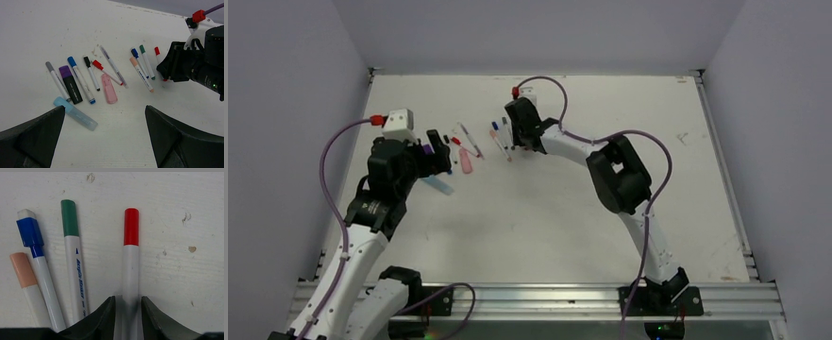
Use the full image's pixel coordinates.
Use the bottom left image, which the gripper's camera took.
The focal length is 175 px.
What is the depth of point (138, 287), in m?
0.153
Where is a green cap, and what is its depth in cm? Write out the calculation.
Pixel: (69, 217)
Opposite edges: (67, 199), (71, 235)
Size in the image = √((71 - 67)² + (235 - 199)²) = 36 px
Real size ≈ 3.0 cm
Distance from the camera = focal length · real size / size in the image = 175 · 3.0 / 36 = 14.6 cm
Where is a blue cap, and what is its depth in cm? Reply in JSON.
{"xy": [29, 231], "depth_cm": 14.1}
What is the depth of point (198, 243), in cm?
15.1
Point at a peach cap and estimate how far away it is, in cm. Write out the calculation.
Pixel: (22, 269)
Opposite edges: (17, 252), (29, 286)
Size in the image = √((29 - 17)² + (286 - 252)²) = 36 px
Real size ≈ 3.0 cm
Distance from the camera = focal length · real size / size in the image = 175 · 3.0 / 36 = 14.6 cm
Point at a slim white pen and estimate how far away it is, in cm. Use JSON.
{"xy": [129, 274], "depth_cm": 14.9}
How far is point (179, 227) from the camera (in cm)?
15.0
